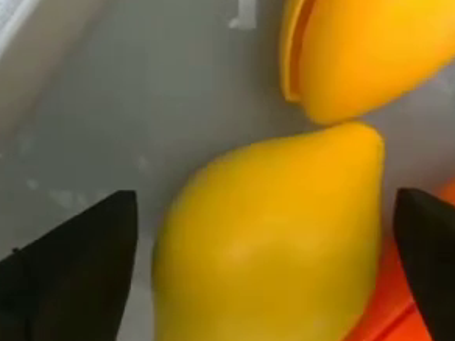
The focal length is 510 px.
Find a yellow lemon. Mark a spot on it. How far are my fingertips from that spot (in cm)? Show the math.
Where the fingertips would meet: pixel (265, 213), depth ≈ 10.9 cm
Yellow lemon: pixel (267, 251), depth ≈ 8.9 cm
Ahead = object depth - fingertip depth = 8.9 - 10.9 = -2.0 cm
Right of the fingertips ≈ -0.2 cm
Down from the fingertips ≈ 0.3 cm
Distance = √(ahead² + right² + down²) = √((-2.0)² + (-0.2)² + 0.3²) = 2.0 cm
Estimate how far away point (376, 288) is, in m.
0.101
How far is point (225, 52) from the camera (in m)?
0.108
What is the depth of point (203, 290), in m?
0.090
